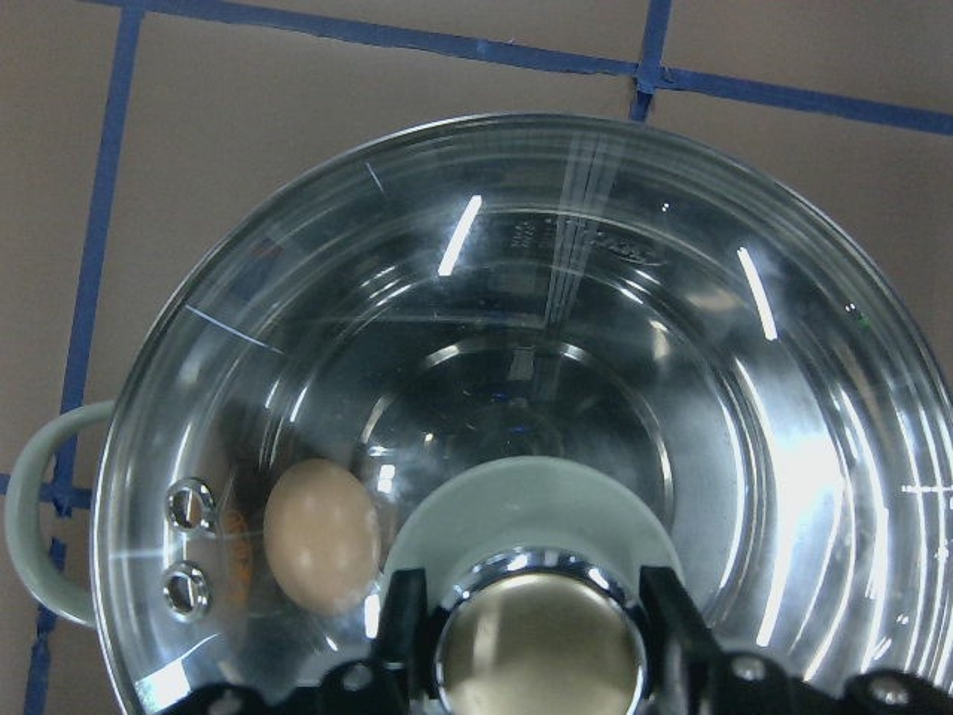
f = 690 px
the egg width estimate (m): 0.037
camera range to the egg (m): 0.225
